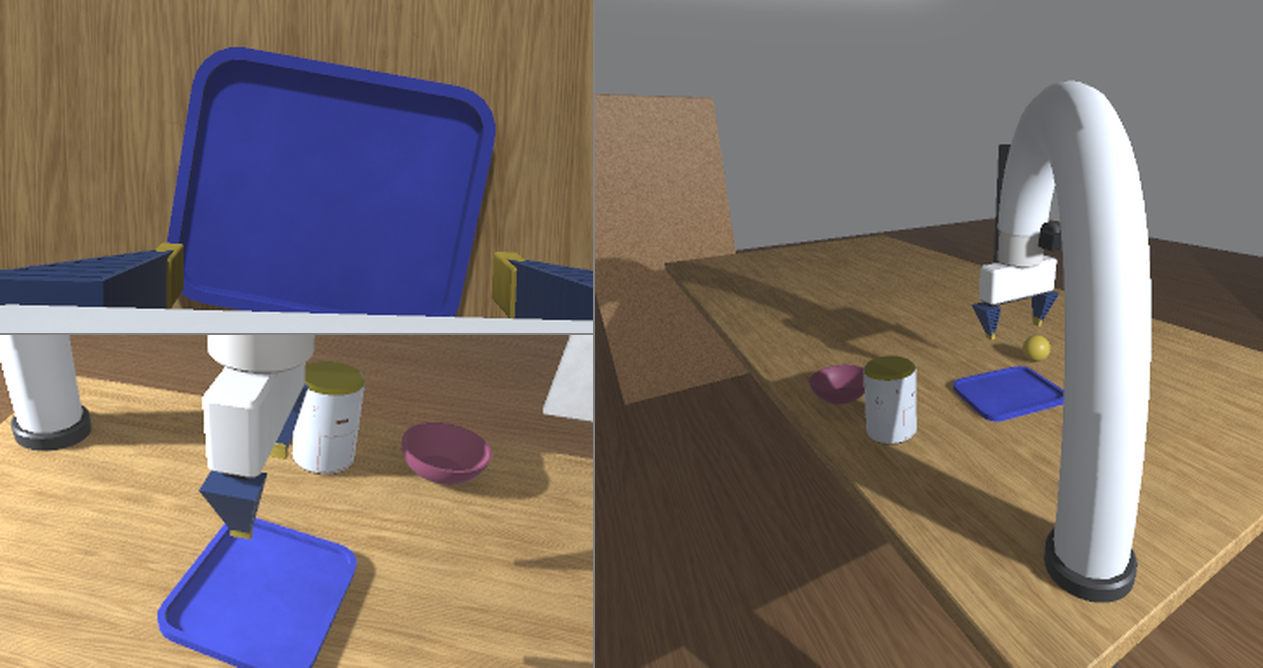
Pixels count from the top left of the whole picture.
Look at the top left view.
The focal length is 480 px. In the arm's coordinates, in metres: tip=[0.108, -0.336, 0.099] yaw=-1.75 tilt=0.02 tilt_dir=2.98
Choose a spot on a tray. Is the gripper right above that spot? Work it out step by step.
Tray: at (327, 187)
Going straight down, the gripper lands at: (325, 188)
Error right in the image ≈ 0.002 m
Error up in the image ≈ 0.001 m
Image right, in the arm's axes = (cos(yaw), sin(yaw)) = (cos(-1.75), sin(-1.75)) = (-0.178, -0.984)
Image up, in the arm's axes = (-sin(yaw), cos(yaw)) = (0.984, -0.178)
Move = error right * image right + error up * image up = 0.002 * (-0.178, -0.984) + 0.001 * (0.984, -0.178) = (0.001, -0.002) m
Goal = tip + move = (0.108, -0.336) + (0.001, -0.002) = (0.109, -0.338) m
Length of the move = sqrt(0.001^2 + (-0.002)^2) = 0.002 m
Lined up (within 0.02 m)? 0.002 < 0.02, so yes
